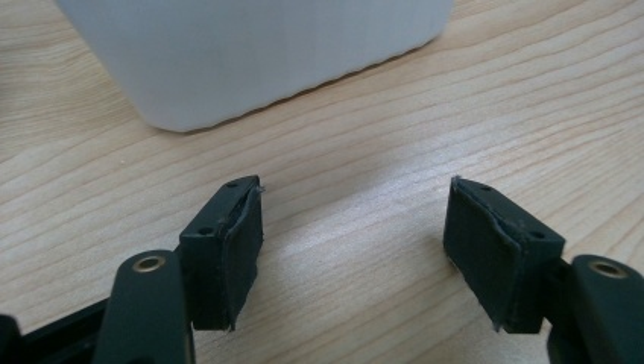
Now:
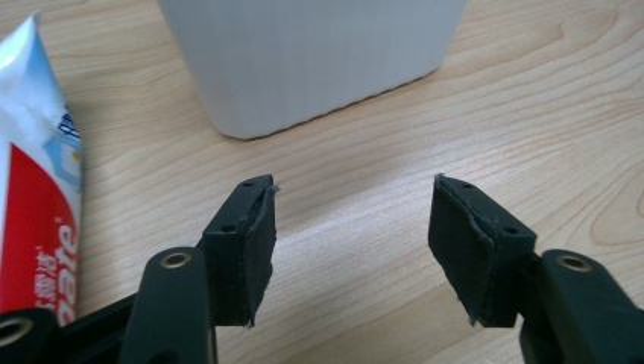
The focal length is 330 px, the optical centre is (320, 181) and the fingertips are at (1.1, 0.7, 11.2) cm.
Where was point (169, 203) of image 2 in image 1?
[71, 223]
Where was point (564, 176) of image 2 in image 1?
[611, 175]
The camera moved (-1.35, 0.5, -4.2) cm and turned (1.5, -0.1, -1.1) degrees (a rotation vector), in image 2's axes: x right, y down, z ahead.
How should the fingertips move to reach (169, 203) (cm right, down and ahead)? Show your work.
Match in image 1: (71, 223)
Lens distortion: small
Without the rotation = (71, 223) rotated by (-1.5, 0.1, 1.1) degrees = (70, 227)
Disparity in x = 70 - 169 = -99 px
Pixels from centre = 70 - 320 = -250 px
Depth = (focal length × move right - pixels from centre × move ahead) / disparity = (330 × (-1.35) - (-250) × (-4.2)) / (-99) = (-445.5 - 1050) / (-99) = -1495.5 / (-99) = 15.1 cm
Right of the camera = (x - centre x) × depth / focal length = (169 - 320) × 15.1 / 330 = -6.9 cm
Down from the camera = (y - centre y) × depth / focal length = (203 - 181) × 15.1 / 330 = 1.0 cm
Offset = (right, down, depth) - fingertips = (-6.9, 1.0, 15.1) - (1.1, 0.7, 11.2) = (-8.0, 0.3, 3.9) cm
Would closing now pinch that exact spot? no
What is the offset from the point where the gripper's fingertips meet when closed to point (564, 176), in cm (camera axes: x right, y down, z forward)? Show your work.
Match in image 1: (611, 175)
Lens distortion: small
Without the rotation = (611, 175) rotated by (-1.5, 0.1, 1.1) degrees = (612, 189)
Disparity in x = 612 - 564 = 48 px
Pixels from centre = 612 - 320 = 292 px
Depth = (focal length × move right - pixels from centre × move ahead) / disparity = (330 × (-1.35) - 292 × (-4.2)) / 48 = (-445.5 - (-1226.4)) / 48 = 780.9 / 48 = 16.3 cm
Right of the camera ≈ 12.2 cm
Down from the camera ≈ -0.2 cm
Offset = (right, down, depth) - fingertips = (12.2, -0.2, 16.3) - (1.1, 0.7, 11.2) = (11.1, -0.9, 5.1) cm
Would closing now pinch that exact spot? no
